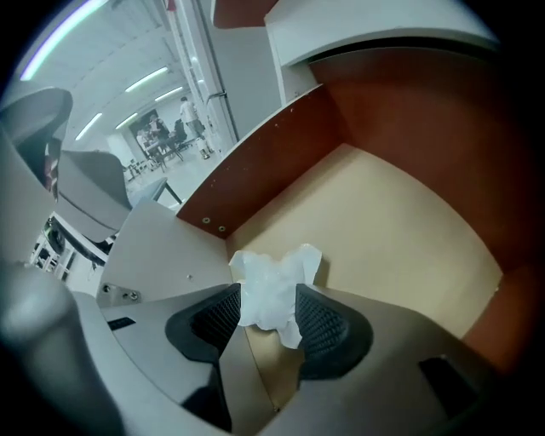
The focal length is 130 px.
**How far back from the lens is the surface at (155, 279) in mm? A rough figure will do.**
96 millimeters

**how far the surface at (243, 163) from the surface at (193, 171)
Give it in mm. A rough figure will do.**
2194 millimeters

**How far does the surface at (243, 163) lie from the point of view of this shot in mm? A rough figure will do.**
141 millimeters

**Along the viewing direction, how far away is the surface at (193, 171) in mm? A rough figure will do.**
1832 millimeters

